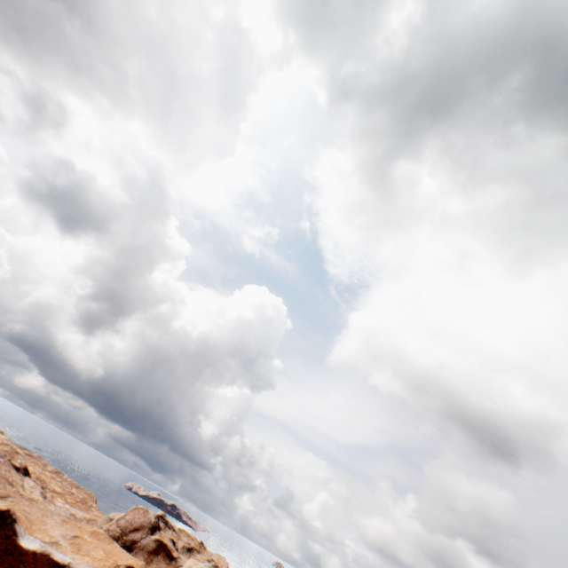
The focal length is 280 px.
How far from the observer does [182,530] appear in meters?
54.6

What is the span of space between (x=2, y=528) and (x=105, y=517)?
1148 inches

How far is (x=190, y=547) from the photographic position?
51.0 m

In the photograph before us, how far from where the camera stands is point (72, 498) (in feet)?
149

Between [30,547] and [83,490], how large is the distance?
4039 centimetres

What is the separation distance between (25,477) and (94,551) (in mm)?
12936

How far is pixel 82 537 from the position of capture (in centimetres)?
2516

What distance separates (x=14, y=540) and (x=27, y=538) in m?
0.80

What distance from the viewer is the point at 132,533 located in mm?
38406

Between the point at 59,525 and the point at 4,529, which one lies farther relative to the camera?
the point at 59,525

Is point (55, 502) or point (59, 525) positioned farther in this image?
point (55, 502)

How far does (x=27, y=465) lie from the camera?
103 feet

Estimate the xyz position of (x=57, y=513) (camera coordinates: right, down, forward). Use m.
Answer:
(-22.21, 22.47, 27.81)

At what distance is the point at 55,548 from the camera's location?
21.6m

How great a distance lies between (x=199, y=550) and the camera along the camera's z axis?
5222cm

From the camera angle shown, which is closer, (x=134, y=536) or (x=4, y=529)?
(x=4, y=529)

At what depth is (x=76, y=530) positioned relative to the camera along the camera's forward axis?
2588 cm

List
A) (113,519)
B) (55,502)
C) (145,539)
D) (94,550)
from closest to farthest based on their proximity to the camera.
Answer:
(94,550)
(55,502)
(145,539)
(113,519)

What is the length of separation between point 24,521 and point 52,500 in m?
13.7

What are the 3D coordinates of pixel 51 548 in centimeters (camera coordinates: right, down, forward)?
(-1731, 1970, 2119)

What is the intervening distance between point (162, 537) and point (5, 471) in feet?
76.9

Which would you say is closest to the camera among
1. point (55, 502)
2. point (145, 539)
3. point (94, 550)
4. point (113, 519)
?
point (94, 550)

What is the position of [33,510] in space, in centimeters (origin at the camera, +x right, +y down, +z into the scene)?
(-2282, 2063, 2584)
